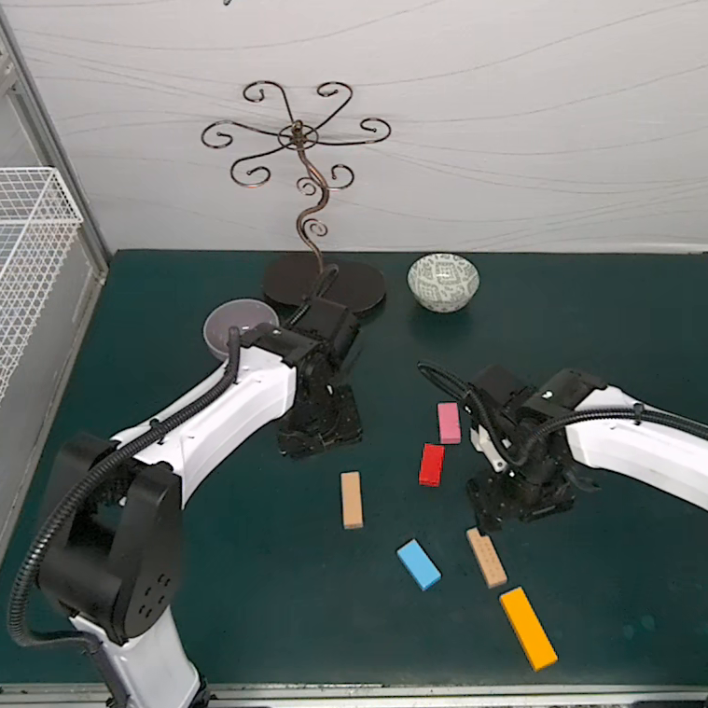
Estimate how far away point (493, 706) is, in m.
0.783
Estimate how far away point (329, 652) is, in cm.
81.1
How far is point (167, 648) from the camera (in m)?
0.581
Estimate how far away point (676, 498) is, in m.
0.562
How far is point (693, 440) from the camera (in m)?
0.547
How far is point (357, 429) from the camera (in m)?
0.806
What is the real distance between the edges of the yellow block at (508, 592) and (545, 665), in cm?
9.0
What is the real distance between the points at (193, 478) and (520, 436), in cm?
29.5
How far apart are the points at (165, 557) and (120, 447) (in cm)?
8.6
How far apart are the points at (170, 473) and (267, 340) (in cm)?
20.1
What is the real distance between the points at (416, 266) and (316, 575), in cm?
52.3
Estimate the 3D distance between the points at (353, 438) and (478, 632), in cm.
28.5
